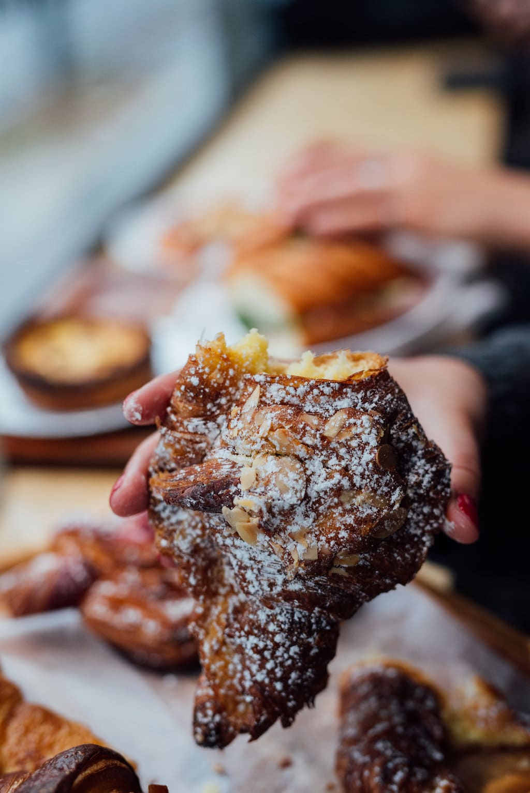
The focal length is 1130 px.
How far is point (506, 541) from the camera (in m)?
0.527
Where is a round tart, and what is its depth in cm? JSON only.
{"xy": [79, 361], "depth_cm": 71.1}
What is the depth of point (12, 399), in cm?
72.2
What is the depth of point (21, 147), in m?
0.968
